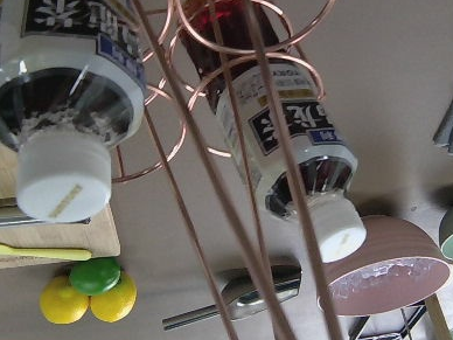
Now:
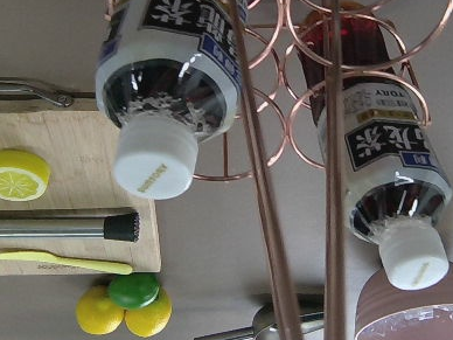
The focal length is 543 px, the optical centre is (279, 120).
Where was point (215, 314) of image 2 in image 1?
[182, 295]
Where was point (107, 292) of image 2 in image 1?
[69, 281]
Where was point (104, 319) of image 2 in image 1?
[69, 308]
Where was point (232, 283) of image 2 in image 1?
[194, 262]
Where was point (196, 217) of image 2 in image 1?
[148, 196]
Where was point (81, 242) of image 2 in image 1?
[34, 230]
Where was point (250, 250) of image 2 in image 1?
[207, 225]
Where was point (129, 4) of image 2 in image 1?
moved
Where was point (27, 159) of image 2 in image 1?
out of view
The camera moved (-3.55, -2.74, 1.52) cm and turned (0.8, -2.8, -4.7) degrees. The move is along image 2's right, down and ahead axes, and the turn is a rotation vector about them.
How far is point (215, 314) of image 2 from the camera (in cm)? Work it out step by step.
Match in image 1: (182, 295)
Lens distortion: small
Without the rotation = (182, 295) rotated by (-0.8, 2.8, 4.7) degrees = (195, 294)
Parallax in x = 195 - 215 = -20 px
Pixels from centre = 195 - 279 = -84 px
Depth = (focal length * move right - pixels from centre * move ahead) / parallax = (543 * (-3.55) - (-84) * 1.52) / (-20) = (-1927.65 - (-127.68)) / (-20) = -1799.97 / (-20) = 90.0 cm
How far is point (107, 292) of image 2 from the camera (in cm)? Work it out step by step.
Match in image 1: (69, 281)
Lens distortion: small
Without the rotation = (69, 281) rotated by (-0.8, 2.8, 4.7) degrees = (86, 270)
Parallax in y = 270 - 292 = -22 px
Pixels from centre = 270 - 120 = 150 px
Depth = (focal length * move down - pixels from centre * move ahead) / parallax = (543 * (-2.74) - 150 * 1.52) / (-22) = (-1487.82 - 228) / (-22) = -1715.82 / (-22) = 78.0 cm
